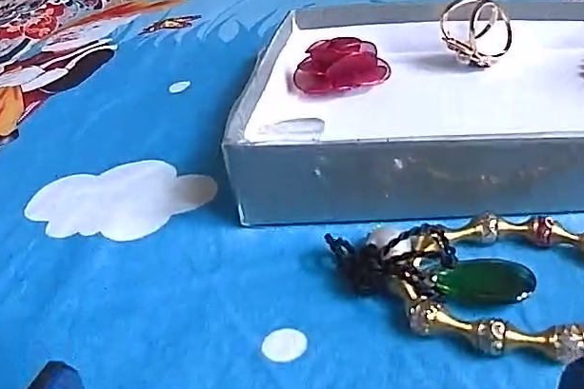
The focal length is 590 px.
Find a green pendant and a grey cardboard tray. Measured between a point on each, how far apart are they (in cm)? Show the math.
Green pendant: at (485, 281), depth ≈ 16.5 cm
Grey cardboard tray: at (516, 173), depth ≈ 18.6 cm
Gap across the image ≈ 3.6 cm
Depth gap = 18.6 − 16.5 = 2.1 cm
Total distance = √(gap across the image² + depth gap²) = √(3.6² + 2.1²) = 4.2 cm
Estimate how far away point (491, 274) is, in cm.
16.8
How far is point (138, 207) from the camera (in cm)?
22.8
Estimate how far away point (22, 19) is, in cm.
65.5
